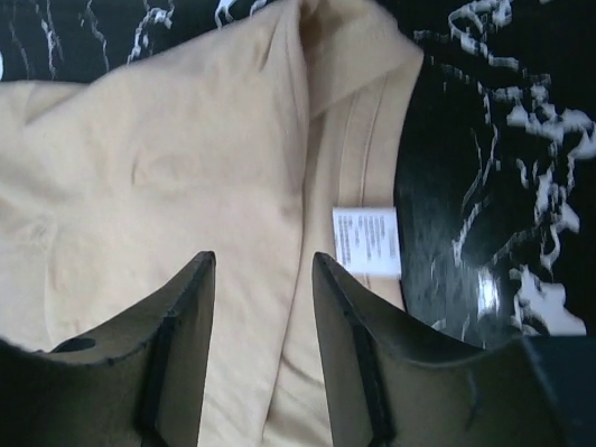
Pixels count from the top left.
In the image, the label @ x=364, y=232 is, relative to the tan cloth @ x=57, y=199, on the right.
toward the label @ x=364, y=232, the camera-relative depth direction for the tan cloth @ x=57, y=199: closer
